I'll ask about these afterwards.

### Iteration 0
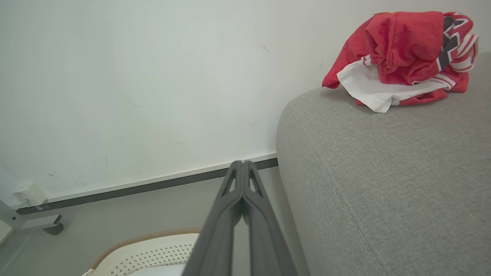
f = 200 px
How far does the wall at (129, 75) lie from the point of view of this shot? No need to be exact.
It's 0.57 metres away.
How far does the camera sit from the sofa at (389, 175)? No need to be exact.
Roughly 0.22 metres from the viewpoint.
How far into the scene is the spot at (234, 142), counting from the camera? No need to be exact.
Depth: 0.71 metres.

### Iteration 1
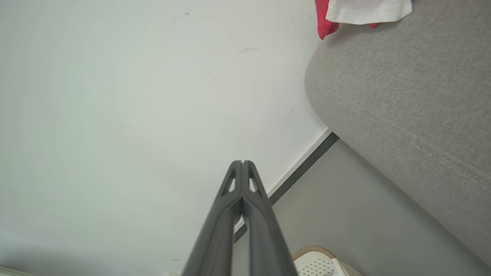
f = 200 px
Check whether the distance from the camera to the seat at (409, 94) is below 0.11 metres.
no
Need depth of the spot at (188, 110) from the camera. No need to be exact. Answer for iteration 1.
Approximately 0.57 metres.
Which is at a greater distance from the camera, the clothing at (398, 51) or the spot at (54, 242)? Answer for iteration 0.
I'd go with the spot at (54, 242).
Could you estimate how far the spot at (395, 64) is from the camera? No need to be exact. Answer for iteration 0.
The depth is 0.28 metres.
